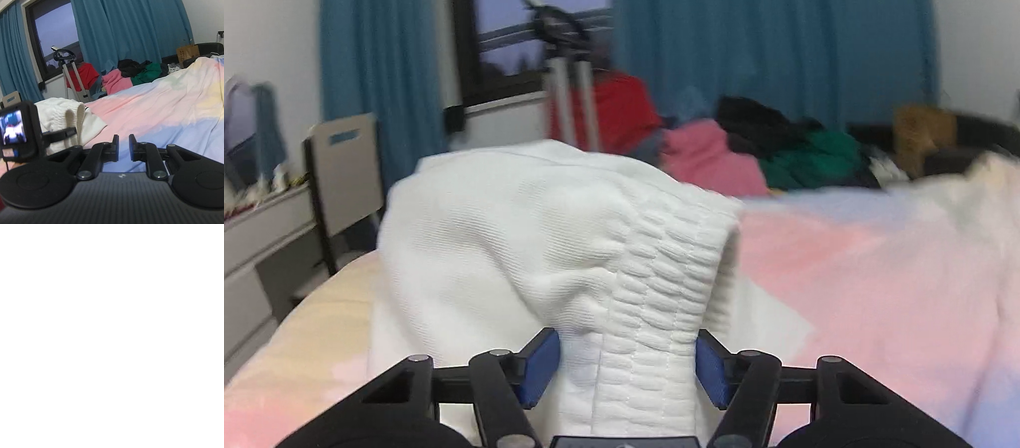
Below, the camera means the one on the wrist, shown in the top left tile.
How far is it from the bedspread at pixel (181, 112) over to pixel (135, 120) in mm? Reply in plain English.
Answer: Looks like 140 mm.
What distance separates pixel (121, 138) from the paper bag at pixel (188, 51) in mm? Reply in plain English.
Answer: ~1506 mm
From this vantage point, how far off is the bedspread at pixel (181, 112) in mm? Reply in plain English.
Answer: The depth is 339 mm.
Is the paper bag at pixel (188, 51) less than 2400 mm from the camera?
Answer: yep
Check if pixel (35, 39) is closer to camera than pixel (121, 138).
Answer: nope
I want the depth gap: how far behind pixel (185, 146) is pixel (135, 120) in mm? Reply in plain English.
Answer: Roughly 151 mm.
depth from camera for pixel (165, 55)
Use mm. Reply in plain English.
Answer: That's 1587 mm.
